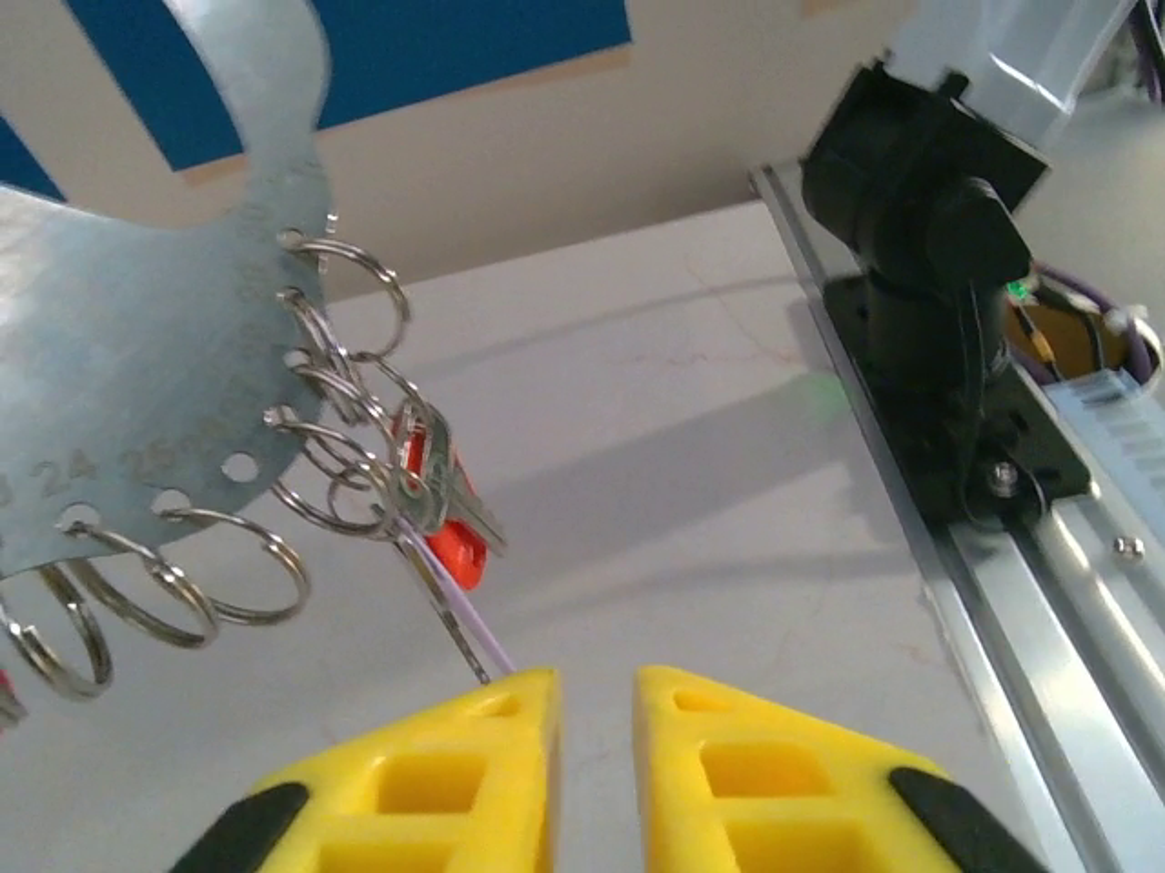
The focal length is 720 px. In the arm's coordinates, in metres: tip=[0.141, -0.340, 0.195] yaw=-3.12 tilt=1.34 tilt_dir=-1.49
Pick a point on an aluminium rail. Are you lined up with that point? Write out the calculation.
Aluminium rail: at (1074, 582)
Spot straight below the gripper: below the image
Offset right in the image: about 0.147 m
Offset up in the image: about 0.129 m
Image right, in the arm's axes = (cos(yaw), sin(yaw)) = (cos(-3.12), sin(-3.12)) = (-1.000, -0.022)
Image up, in the arm's axes = (-sin(yaw), cos(yaw)) = (0.022, -1.000)
Move = offset right * image right + offset up * image up = 0.147 * (-1.000, -0.022) + 0.129 * (0.022, -1.000) = (-0.144, -0.132) m
Goal = tip + move = (0.141, -0.340) + (-0.144, -0.132) = (-0.003, -0.472) m
Length of the move = sqrt((-0.144)^2 + (-0.132)^2) = 0.195 m
Lined up (within 0.02 m)? 0.195 >= 0.02, so no
